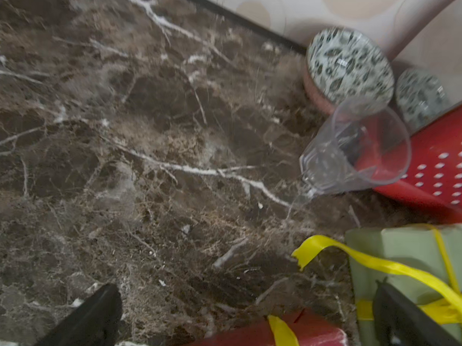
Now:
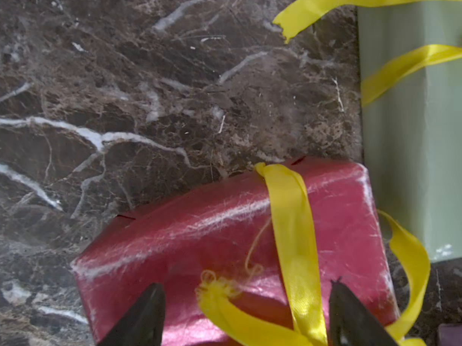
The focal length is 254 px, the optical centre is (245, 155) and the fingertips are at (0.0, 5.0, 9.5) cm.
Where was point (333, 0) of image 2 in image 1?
[329, 242]
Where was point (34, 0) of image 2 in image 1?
[139, 251]
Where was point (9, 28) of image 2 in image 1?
[119, 272]
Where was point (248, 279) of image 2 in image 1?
out of view
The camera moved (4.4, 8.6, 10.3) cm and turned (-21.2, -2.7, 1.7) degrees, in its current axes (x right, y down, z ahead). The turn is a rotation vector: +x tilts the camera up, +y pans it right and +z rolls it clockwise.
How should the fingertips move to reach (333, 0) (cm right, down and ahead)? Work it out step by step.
Same point in image 1: (329, 242)
Lens distortion: small, but non-square pixels can throw off triangulation
Estimated depth ≈ 18.2 cm
Right of the camera ≈ 6.4 cm
Down from the camera ≈ -10.4 cm
Offset = (right, down, depth) − fingertips = (6.4, -10.4, 18.2) − (0.0, 5.0, 9.5) = (6.4, -15.4, 8.7) cm
Is that point where the fingertips would close? no
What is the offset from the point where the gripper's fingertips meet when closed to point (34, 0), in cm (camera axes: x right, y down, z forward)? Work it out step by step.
Same point in image 1: (139, 251)
Lens distortion: small, but non-square pixels can throw off triangulation
Estimated depth ≈ 15.9 cm
Right of the camera ≈ -13.2 cm
Down from the camera ≈ -9.1 cm
Offset = (right, down, depth) − fingertips = (-13.2, -9.1, 15.9) − (0.0, 5.0, 9.5) = (-13.2, -14.1, 6.4) cm
Is that point where the fingertips would close? no
